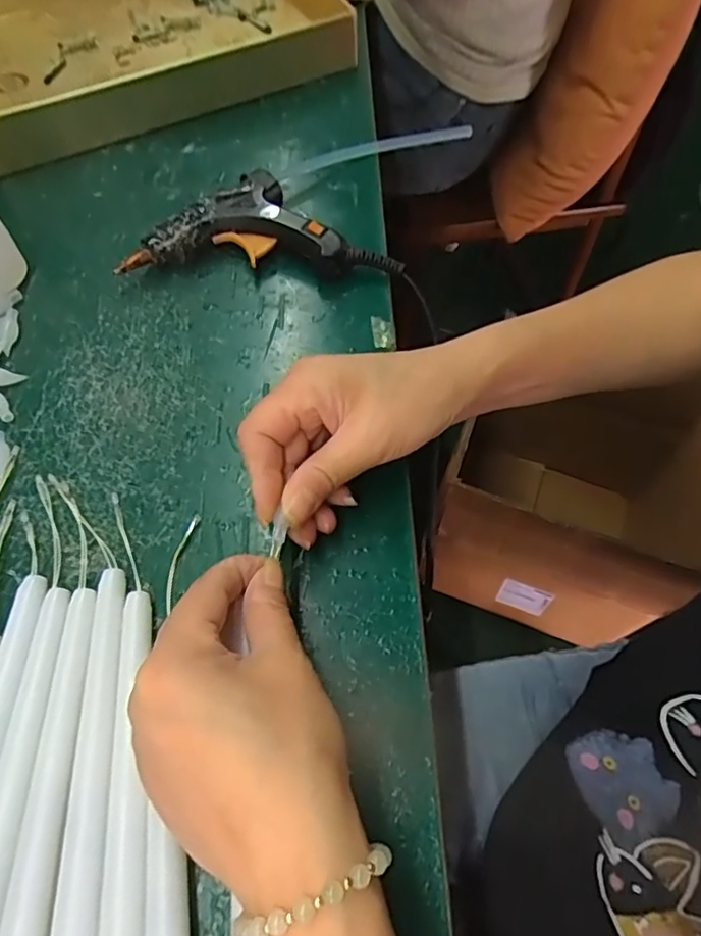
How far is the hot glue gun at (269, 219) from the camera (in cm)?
37.7
